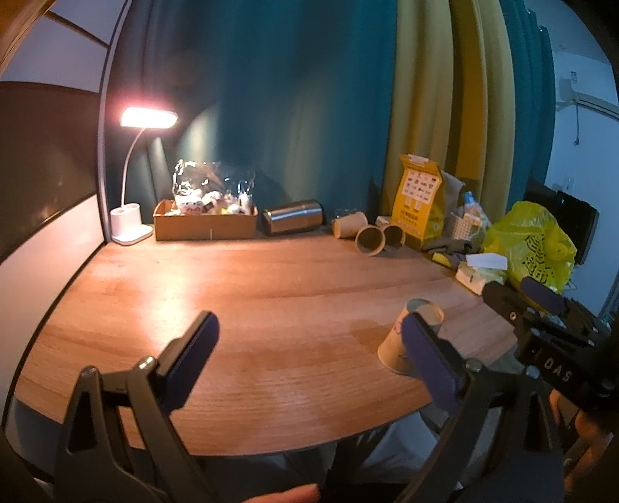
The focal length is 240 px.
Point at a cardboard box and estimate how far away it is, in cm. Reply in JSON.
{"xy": [170, 228], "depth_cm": 48.8}
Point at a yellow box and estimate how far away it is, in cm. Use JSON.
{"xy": [418, 212], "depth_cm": 61.3}
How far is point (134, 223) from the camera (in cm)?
48.0
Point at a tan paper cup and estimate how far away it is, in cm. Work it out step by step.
Pixel: (344, 228)
Opposite edges: (332, 232), (367, 220)
Size in pixels = √((367 - 332)² + (232 - 220)²) = 37 px
Physical size ≈ 10.2 cm
Distance from the camera = focal length × physical size / size in pixels = 240 × 10.2 / 37 = 66.2 cm
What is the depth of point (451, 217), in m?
0.624
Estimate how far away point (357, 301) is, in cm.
40.3
